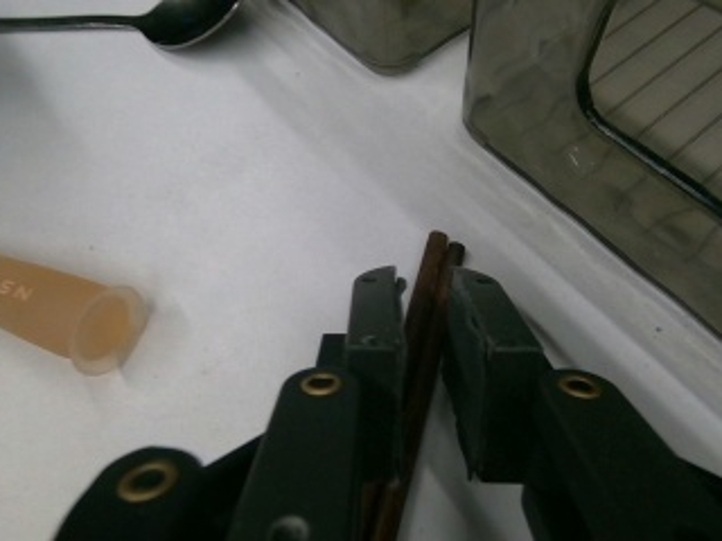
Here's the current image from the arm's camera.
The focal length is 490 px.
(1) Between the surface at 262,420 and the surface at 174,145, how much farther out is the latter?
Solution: 38 mm
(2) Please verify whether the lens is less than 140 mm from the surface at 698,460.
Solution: yes
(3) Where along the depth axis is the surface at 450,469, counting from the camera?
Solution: 101 mm
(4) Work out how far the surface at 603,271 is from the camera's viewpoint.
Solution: 116 mm
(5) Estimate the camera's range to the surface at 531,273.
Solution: 118 mm
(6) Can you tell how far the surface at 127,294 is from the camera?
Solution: 113 mm
